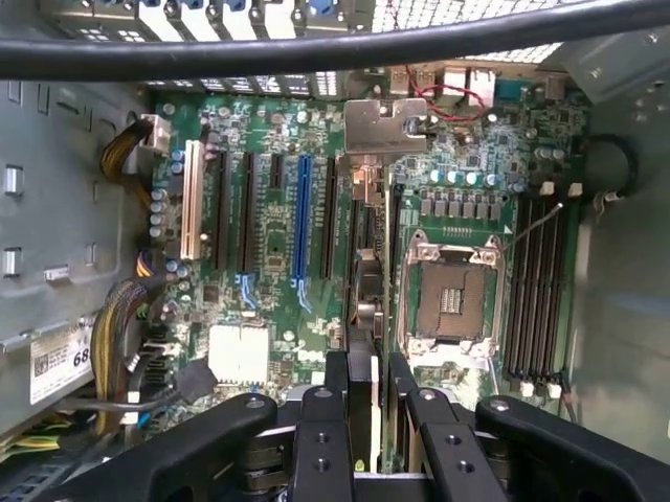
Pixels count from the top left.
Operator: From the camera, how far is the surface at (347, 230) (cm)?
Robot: ~31 centimetres
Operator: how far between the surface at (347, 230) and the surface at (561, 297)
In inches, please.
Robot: ~7 inches
